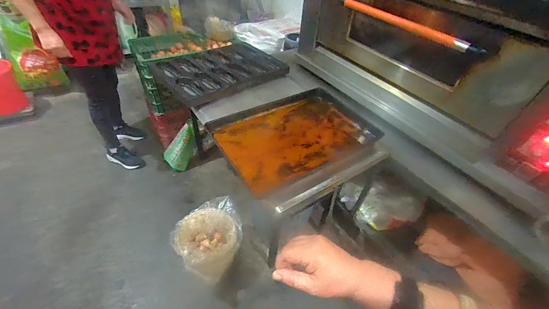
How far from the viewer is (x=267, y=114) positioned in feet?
3.429

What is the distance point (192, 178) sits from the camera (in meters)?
1.788

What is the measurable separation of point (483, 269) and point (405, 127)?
2.300ft

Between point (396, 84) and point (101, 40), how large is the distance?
61.52 inches

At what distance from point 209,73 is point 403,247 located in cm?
135.7

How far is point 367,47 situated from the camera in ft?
3.834

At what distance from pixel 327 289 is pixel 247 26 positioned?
6.354ft

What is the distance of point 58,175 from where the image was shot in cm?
165.2

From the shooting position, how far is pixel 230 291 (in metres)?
1.300

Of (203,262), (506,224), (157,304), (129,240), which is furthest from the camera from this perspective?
(129,240)

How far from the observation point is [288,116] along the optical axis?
1.041 metres

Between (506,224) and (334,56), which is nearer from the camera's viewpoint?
(506,224)

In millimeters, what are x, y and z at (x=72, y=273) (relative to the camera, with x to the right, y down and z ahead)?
(-988, 586, 1280)

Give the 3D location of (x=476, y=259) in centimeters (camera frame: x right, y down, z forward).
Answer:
(88.6, 46.0, 108.3)

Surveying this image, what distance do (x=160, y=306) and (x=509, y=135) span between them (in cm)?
163.9

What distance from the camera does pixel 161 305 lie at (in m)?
1.255

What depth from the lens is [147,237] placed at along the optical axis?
143.6 cm

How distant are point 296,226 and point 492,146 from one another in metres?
0.913

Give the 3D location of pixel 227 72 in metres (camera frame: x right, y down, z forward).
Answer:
(-0.240, -0.421, 1.306)

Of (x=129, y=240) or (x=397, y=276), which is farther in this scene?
(x=129, y=240)

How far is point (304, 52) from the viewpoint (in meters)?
1.463

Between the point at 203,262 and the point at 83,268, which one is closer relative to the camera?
the point at 203,262

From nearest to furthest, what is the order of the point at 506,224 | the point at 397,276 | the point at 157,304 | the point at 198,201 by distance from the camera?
the point at 397,276, the point at 506,224, the point at 157,304, the point at 198,201
